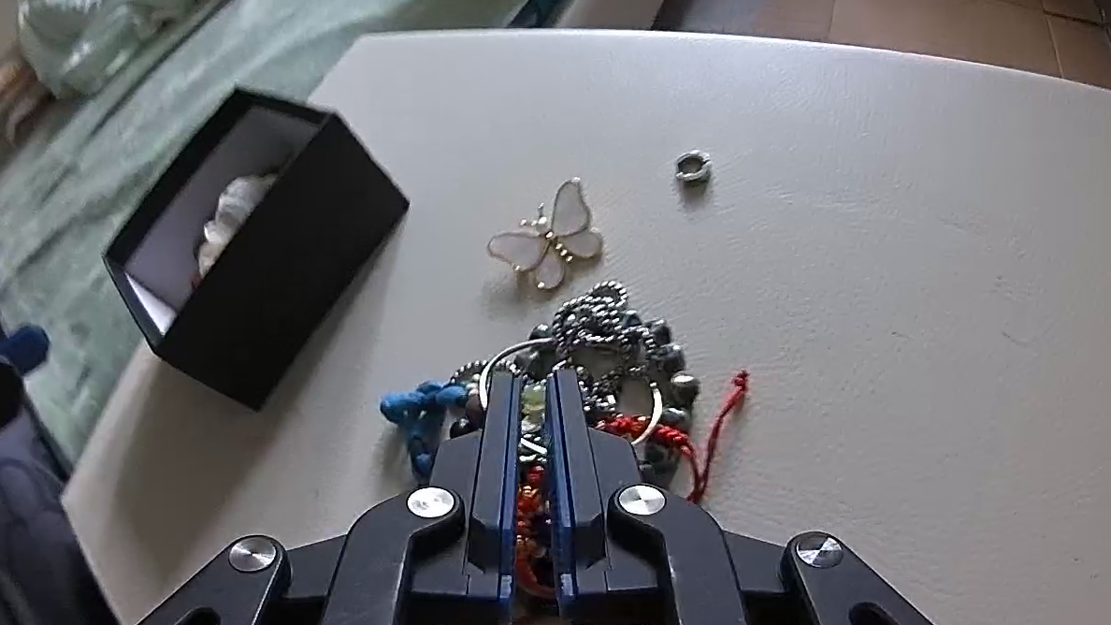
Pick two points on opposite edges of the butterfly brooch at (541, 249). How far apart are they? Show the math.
True size ≈ 3.4 cm
Opposite edges: (514, 270), (590, 212)
Apparent size = √((590 − 514)² + (270 − 212)²) = 96 px
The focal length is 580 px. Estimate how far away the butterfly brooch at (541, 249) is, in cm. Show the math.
Distance = focal length × true size / apparent size = 580 × 3.4 / 96 = 20.5 cm
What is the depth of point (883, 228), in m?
0.158
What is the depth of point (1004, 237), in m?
0.136
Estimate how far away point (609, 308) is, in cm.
17.7
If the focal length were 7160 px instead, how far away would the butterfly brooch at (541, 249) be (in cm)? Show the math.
Distance = focal length × true size / apparent size = 7160 × 3.4 / 96 = 253.6 cm
